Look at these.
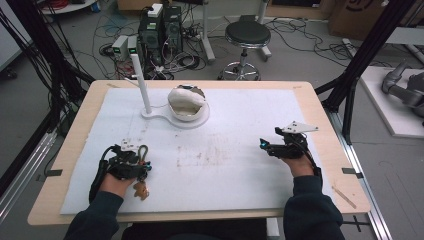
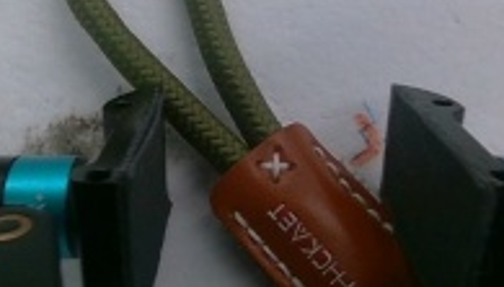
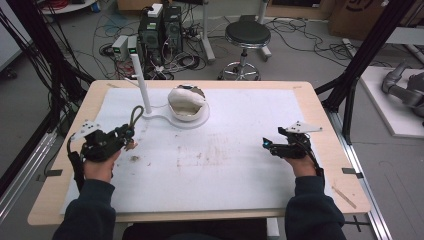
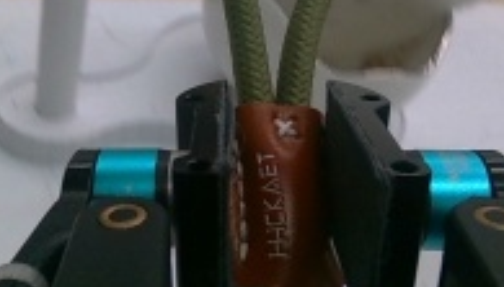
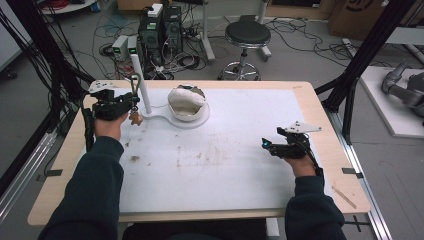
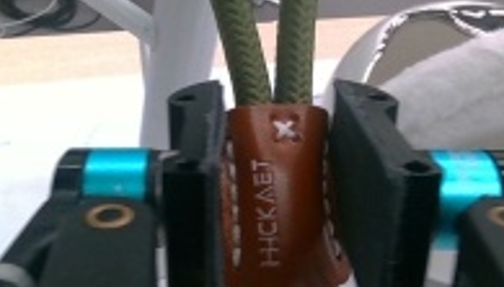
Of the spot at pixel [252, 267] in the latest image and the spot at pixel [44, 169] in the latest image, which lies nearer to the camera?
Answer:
The spot at pixel [252, 267] in the latest image.
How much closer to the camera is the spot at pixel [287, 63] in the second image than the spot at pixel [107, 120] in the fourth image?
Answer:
6.5 in.
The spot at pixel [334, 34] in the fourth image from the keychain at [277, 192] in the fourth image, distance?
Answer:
Roughly 9.2 in.
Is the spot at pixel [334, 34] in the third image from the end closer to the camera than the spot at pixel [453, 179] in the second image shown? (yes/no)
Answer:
No.
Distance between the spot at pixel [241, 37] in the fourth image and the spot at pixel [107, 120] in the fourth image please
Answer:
Roughly 7.2 in.
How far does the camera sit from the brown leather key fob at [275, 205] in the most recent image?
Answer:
Roughly 3.9 in.
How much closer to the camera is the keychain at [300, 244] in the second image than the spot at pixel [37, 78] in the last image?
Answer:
10.4 in.
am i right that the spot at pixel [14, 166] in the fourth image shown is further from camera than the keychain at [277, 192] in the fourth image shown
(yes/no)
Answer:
Yes.
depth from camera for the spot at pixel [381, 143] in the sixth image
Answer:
Roughly 3.4 in.
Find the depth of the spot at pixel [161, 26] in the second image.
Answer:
Roughly 4.7 in.
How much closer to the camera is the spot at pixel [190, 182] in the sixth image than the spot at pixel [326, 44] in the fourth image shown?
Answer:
9.5 in.
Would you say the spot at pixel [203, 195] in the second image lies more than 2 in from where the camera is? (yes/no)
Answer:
Yes.
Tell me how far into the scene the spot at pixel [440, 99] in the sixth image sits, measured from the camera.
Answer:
Roughly 8.0 in.
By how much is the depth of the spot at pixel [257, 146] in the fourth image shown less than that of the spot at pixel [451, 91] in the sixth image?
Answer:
3.9 in.
